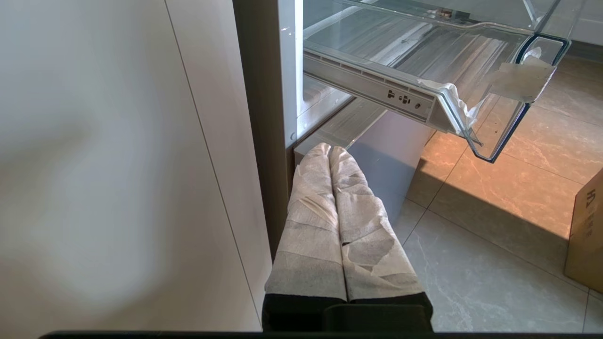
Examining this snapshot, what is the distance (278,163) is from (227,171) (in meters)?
0.085

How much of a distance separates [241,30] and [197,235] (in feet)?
0.774

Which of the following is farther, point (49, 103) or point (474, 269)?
point (474, 269)

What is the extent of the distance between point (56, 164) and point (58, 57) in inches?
2.79

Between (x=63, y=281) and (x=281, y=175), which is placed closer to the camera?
(x=63, y=281)

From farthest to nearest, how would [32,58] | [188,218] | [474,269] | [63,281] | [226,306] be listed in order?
1. [474,269]
2. [226,306]
3. [188,218]
4. [63,281]
5. [32,58]

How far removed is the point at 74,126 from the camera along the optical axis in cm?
20.7

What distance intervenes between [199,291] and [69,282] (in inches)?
7.65

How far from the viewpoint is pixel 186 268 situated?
14.95 inches

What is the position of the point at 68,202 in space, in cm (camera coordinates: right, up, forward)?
(-17.0, -2.1, 22.5)

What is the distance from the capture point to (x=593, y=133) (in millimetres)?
1565

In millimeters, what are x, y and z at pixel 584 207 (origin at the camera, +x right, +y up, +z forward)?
(1106, -133, 1180)

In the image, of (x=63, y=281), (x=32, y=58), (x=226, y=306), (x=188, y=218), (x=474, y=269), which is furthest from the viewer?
(x=474, y=269)

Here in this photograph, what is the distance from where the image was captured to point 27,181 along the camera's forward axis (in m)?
0.198

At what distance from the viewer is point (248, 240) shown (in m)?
0.497

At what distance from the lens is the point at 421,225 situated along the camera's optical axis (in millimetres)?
1232

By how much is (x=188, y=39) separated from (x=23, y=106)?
120 mm

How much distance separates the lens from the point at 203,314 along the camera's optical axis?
467mm

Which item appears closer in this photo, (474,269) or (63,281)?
(63,281)

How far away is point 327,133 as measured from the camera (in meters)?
0.448

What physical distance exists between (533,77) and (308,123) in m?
0.256

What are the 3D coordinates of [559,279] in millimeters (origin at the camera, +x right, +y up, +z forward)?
(920, -375, 1075)

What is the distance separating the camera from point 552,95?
70.12 inches
